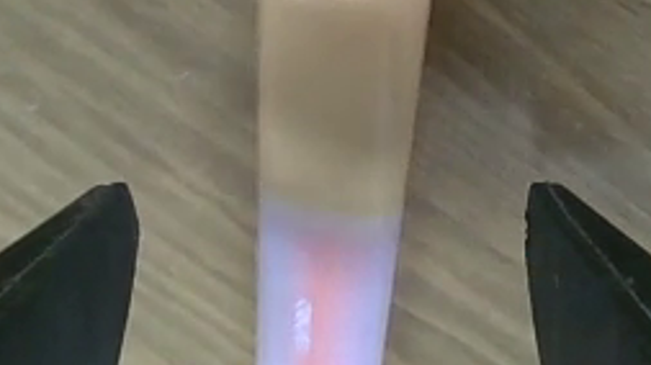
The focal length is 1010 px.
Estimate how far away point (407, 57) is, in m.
0.141
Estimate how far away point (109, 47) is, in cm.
17.3
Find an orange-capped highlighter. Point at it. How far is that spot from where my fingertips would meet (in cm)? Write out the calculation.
Where the fingertips would meet: at (325, 211), depth ≈ 14.9 cm
Orange-capped highlighter: at (340, 8), depth ≈ 13.8 cm
Forward = object depth - fingertip depth = 13.8 - 14.9 = -1.1 cm
Right of the fingertips ≈ 0.2 cm
Down from the fingertips ≈ -2.9 cm
Straight-line distance = √(forward² + right² + down²) = √((-1.1)² + 0.2² + (-2.9)²) = 3.1 cm
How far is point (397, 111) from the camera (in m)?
0.146
